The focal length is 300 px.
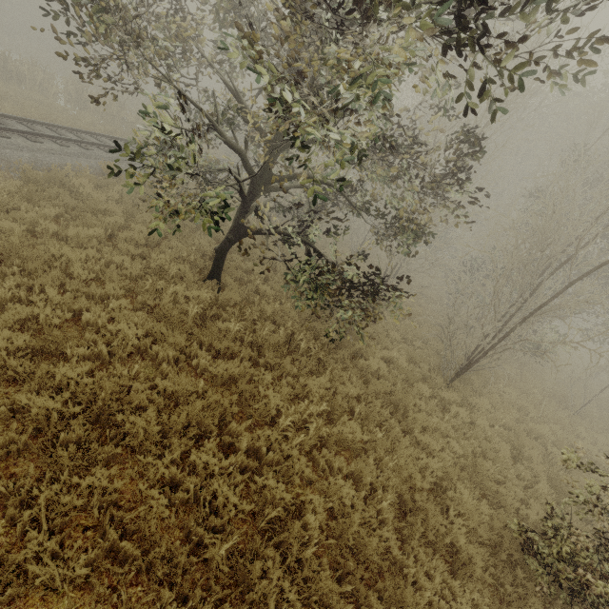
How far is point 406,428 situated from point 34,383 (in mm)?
7297

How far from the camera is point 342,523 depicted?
15.0ft

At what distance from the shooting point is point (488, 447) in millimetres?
7613

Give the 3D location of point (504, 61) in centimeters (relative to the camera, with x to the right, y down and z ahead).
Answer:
(184, -224, 280)

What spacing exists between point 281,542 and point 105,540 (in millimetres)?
2158

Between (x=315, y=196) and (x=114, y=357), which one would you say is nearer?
(x=315, y=196)

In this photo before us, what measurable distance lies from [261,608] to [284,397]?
3038mm

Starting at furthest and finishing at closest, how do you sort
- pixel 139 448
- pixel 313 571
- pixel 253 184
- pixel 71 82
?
1. pixel 71 82
2. pixel 253 184
3. pixel 139 448
4. pixel 313 571

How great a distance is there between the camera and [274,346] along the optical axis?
24.5ft

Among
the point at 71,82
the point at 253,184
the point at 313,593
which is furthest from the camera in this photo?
the point at 71,82

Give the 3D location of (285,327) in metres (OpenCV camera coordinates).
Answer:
(-0.48, 0.60, 7.82)

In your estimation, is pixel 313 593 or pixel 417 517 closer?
pixel 313 593

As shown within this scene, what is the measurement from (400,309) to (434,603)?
17.4ft

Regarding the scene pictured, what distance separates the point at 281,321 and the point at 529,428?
8855 mm

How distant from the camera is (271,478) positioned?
185 inches

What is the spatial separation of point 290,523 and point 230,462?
1.23 m

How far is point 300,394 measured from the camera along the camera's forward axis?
675 centimetres

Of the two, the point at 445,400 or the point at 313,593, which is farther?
the point at 445,400

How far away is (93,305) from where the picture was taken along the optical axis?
616 cm

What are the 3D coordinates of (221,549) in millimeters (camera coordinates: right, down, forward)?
(-977, 2876, 3574)

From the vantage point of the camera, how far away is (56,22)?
106 feet

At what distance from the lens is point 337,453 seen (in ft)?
19.9

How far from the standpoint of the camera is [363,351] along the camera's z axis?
362 inches
